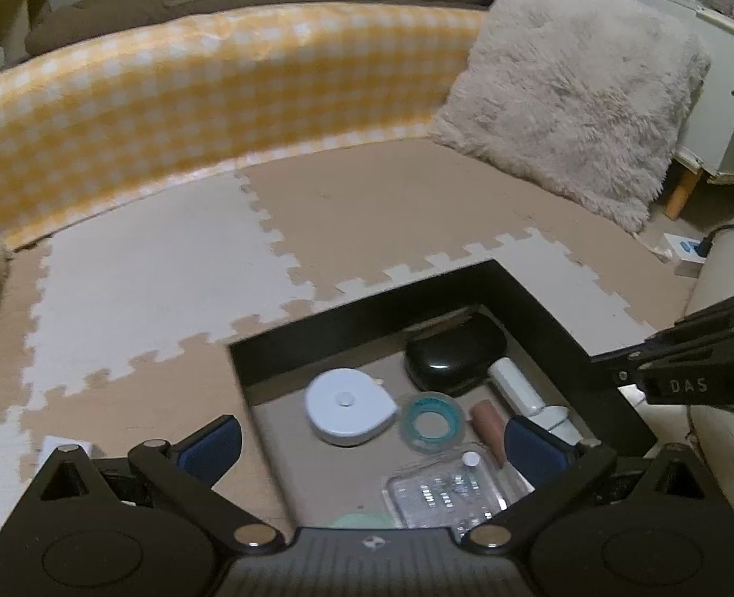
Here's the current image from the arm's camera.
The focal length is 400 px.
camera range to the spot at [545, 440] (millimetres):
106
estimated depth of the spot at [518, 183] (millimetres):
533
depth reading for the spot at [495, 447] (millimetres):
229
